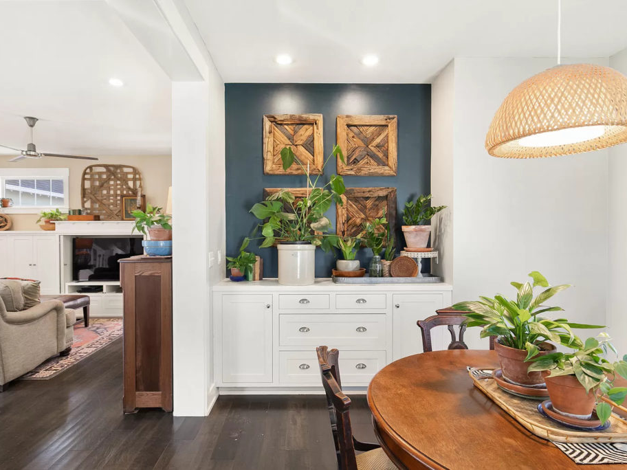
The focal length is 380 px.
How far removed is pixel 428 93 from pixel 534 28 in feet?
3.31

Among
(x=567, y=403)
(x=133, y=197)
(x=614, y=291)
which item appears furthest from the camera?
(x=133, y=197)

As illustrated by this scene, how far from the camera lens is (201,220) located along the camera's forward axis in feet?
8.81

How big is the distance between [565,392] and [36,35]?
3.55 meters

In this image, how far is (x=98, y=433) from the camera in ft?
8.15

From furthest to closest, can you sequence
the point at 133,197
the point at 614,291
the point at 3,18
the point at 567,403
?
the point at 133,197
the point at 614,291
the point at 3,18
the point at 567,403

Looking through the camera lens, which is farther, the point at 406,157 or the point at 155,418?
the point at 406,157

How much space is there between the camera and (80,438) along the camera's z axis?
244 centimetres

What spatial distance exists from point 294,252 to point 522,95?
6.68 feet

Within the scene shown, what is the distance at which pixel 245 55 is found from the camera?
2.84 metres

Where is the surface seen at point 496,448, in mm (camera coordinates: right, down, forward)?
(484, 564, 1004)

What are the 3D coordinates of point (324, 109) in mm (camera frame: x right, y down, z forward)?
(101, -1128, 3408)

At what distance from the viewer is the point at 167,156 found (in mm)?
6494

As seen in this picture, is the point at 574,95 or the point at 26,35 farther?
the point at 26,35

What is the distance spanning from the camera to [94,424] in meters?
2.62

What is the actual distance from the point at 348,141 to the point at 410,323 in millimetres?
1662

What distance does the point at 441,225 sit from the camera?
3166 mm

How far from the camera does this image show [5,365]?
10.4 ft

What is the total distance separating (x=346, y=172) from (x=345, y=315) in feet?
4.14

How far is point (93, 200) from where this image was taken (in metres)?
6.45

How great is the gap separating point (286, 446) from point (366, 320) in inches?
41.9

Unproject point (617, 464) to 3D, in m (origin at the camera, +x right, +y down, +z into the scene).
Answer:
(0.74, 0.55, 0.92)

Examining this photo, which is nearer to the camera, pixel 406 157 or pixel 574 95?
pixel 574 95
